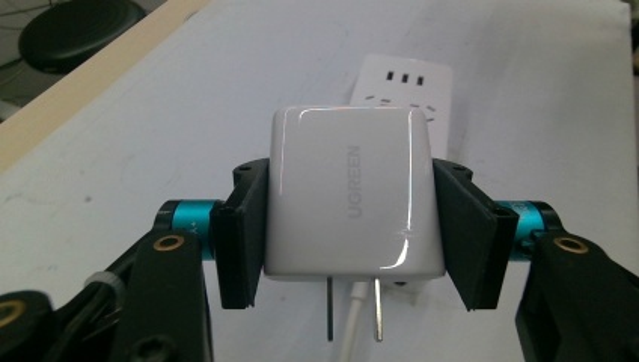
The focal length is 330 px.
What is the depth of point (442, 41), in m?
0.39
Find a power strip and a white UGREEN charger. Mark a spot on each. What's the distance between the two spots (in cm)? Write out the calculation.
Power strip: at (404, 86), depth ≈ 30.0 cm
White UGREEN charger: at (350, 201), depth ≈ 7.8 cm
Difference in the image plane ≈ 11.6 cm
Depth difference = 30.0 − 7.8 = 22.2 cm
Total distance = √(difference in the image plane² + depth difference²) = √(11.6² + 22.2²) = 25.0 cm
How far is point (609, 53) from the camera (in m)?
0.37
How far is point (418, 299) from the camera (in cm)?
22.5
